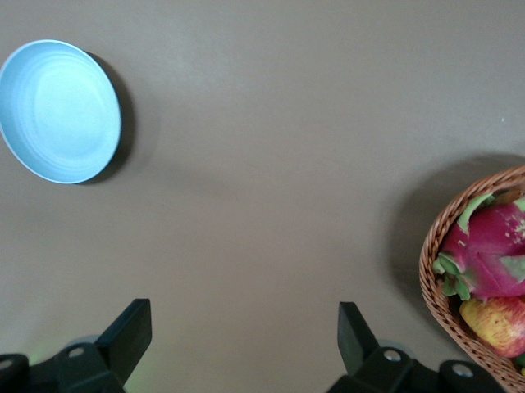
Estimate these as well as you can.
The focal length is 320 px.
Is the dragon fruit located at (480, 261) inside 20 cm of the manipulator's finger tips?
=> No
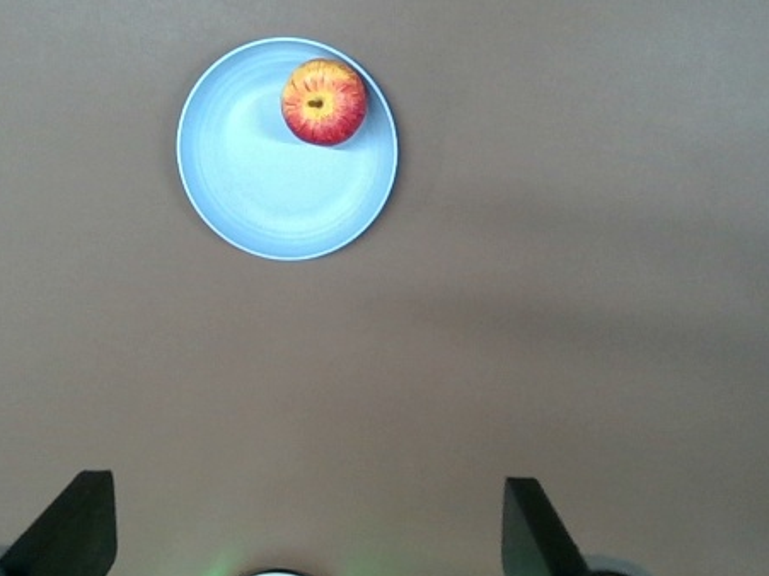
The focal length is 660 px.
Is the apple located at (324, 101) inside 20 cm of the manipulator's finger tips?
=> No
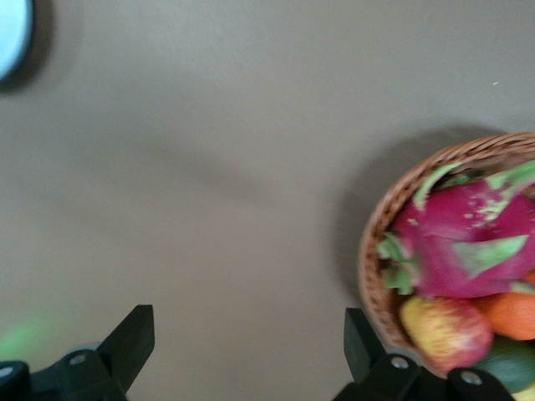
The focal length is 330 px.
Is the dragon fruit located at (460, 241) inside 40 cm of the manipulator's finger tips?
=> Yes
